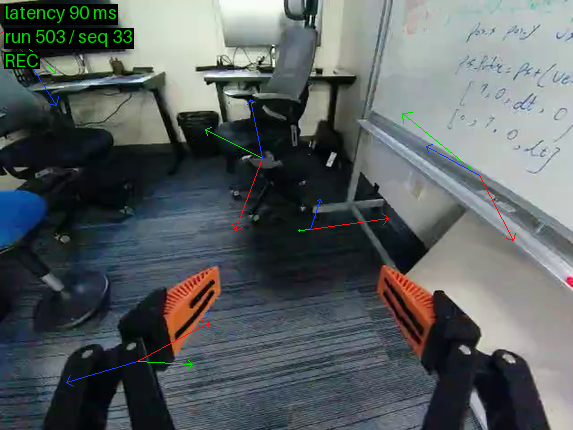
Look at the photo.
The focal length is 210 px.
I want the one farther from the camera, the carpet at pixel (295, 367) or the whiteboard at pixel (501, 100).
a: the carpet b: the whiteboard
a
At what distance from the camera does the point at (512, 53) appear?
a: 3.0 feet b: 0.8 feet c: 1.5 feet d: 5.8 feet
c
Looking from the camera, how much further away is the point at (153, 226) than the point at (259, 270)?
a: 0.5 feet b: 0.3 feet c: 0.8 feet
c
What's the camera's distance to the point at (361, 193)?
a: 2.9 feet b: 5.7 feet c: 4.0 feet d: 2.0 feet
b
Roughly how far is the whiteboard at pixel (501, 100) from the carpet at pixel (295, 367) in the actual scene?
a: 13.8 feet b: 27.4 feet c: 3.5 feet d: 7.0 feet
c
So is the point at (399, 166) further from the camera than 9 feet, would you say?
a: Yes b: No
b
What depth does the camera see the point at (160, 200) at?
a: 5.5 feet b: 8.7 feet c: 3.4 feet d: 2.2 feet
a
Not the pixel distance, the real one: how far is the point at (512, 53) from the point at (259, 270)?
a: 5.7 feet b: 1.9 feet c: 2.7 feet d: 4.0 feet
d
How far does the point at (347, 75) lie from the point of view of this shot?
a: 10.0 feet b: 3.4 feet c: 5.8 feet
c
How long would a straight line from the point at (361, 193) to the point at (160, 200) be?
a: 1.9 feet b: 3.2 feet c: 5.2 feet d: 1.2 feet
c
